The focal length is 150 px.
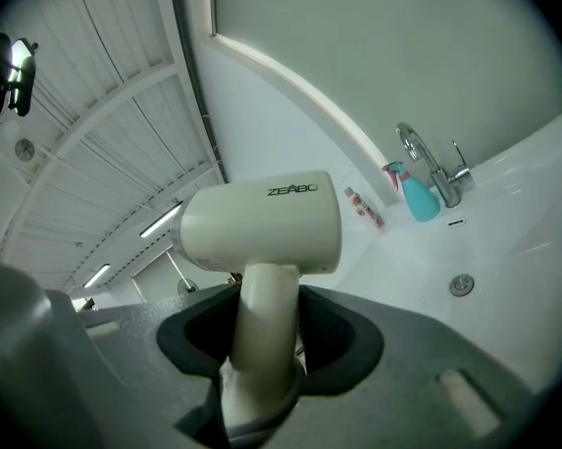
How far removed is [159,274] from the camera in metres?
3.802

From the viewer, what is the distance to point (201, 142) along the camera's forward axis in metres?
2.043

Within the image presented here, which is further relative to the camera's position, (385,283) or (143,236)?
(143,236)

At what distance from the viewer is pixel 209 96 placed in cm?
112.7

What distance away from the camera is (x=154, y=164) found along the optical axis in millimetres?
1691

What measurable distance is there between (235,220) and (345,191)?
56.7 cm

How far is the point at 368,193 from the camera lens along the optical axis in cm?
58.0

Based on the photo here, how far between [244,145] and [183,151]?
4.663 ft

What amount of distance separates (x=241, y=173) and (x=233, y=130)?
74.7 cm

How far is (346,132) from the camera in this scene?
0.568m

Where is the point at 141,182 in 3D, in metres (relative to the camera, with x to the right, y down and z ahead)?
(-2.233, -0.639, 1.755)

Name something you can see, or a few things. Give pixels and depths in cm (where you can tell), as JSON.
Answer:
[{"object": "barrel", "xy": [263, 224], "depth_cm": 8.5}, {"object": "handle", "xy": [265, 348]}]

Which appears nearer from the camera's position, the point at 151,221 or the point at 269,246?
the point at 269,246

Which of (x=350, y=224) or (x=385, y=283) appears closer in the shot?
(x=385, y=283)

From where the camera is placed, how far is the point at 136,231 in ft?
8.407

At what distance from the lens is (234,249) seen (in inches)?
3.53

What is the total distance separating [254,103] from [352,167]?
71.6 cm

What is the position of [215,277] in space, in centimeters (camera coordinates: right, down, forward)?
(-201.1, 168.1, 422.8)
